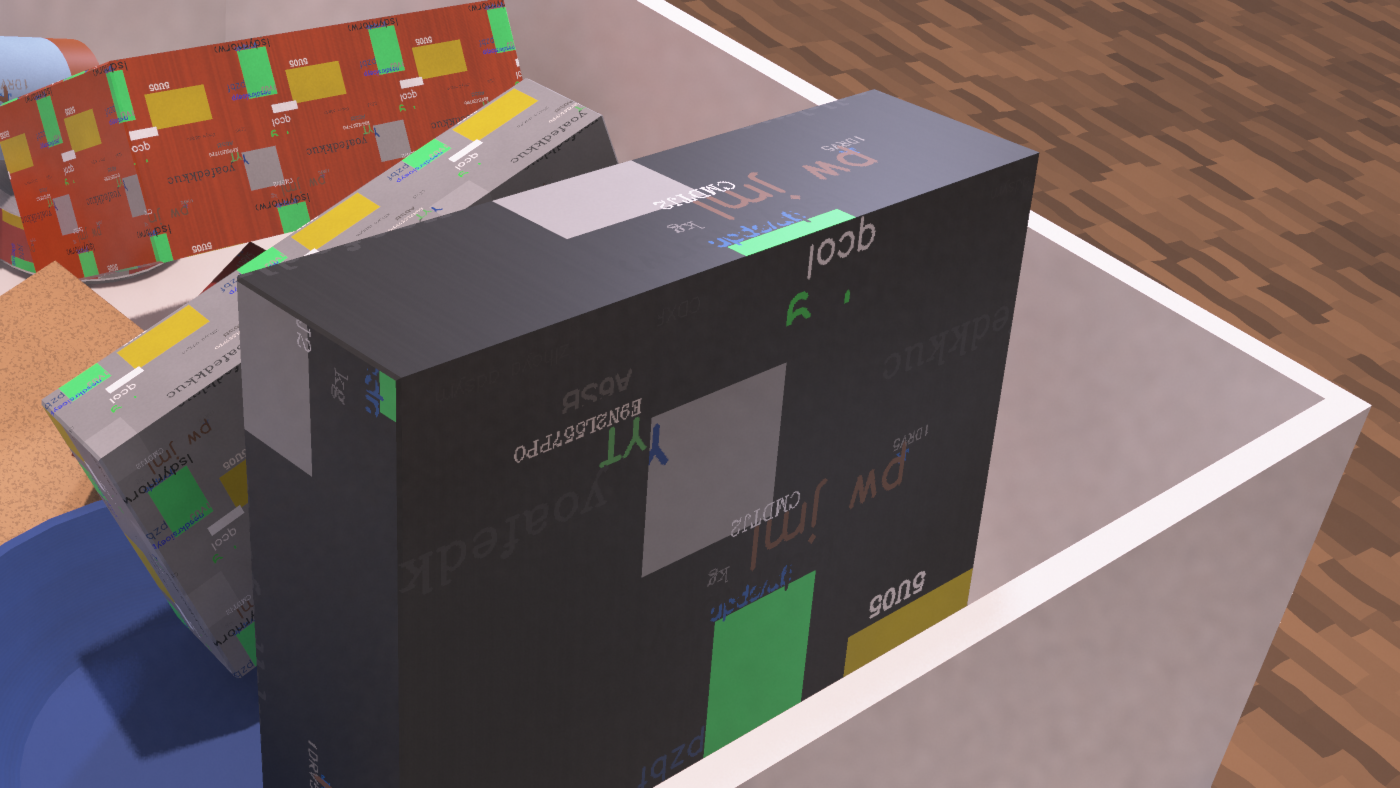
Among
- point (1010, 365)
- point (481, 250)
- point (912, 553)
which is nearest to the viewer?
point (481, 250)

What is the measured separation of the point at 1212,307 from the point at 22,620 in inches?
81.51

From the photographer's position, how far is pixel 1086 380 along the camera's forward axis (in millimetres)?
630

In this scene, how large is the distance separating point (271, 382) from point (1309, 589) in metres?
1.724

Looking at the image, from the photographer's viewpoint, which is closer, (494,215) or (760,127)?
(494,215)

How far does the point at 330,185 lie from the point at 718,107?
144mm

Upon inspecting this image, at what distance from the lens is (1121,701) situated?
546 mm

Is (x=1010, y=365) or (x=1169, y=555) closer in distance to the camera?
(x=1169, y=555)

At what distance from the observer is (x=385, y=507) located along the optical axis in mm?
402

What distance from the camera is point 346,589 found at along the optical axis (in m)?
0.425

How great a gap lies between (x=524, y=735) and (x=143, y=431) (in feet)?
0.408

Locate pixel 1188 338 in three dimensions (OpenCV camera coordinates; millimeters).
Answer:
(150, -17, 597)

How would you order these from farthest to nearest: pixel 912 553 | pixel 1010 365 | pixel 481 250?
pixel 1010 365 > pixel 912 553 > pixel 481 250

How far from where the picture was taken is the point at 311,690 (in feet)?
1.480

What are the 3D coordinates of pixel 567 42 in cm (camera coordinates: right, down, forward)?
(-5.2, -13.9, 76.8)

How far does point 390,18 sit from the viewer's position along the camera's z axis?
704mm

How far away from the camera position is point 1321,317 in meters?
2.460

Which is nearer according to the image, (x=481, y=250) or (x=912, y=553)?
(x=481, y=250)

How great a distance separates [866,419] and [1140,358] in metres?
0.141

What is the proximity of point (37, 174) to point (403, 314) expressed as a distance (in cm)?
33.2

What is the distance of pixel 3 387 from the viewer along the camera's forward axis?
0.616 meters

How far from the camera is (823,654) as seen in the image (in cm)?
53.9

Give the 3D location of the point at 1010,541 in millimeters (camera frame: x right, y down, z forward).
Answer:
(108, 51, 676)
